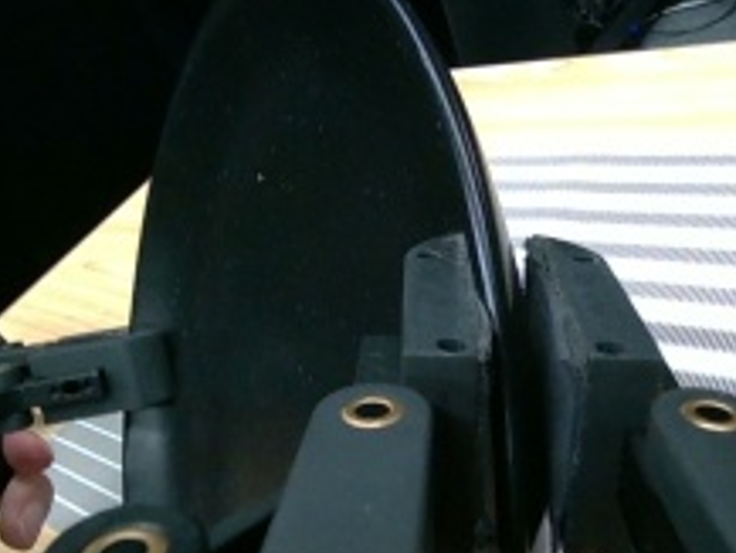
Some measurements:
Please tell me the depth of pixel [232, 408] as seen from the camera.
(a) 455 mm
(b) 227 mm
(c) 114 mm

(b)

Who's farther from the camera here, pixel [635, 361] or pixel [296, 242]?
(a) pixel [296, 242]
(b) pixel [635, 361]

(a)

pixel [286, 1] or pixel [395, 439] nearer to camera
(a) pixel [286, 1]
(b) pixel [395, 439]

(b)

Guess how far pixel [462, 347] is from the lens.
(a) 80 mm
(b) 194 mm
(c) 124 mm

(a)

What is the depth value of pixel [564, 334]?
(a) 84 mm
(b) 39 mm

(a)

